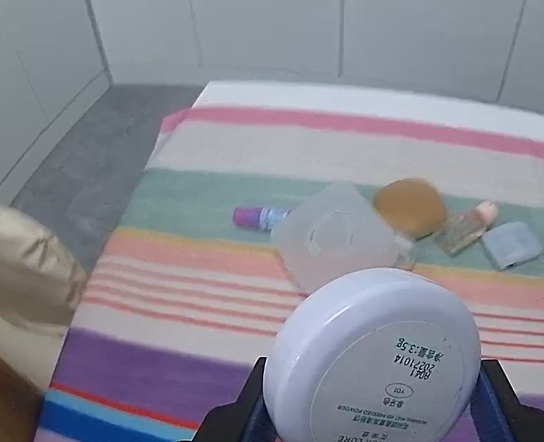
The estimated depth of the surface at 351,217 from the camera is 12.9 in.
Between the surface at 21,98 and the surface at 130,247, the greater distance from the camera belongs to the surface at 21,98.
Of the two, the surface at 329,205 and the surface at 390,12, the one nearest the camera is the surface at 329,205.
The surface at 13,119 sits 45.2 in from the camera.
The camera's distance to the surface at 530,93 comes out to 40.5 in.
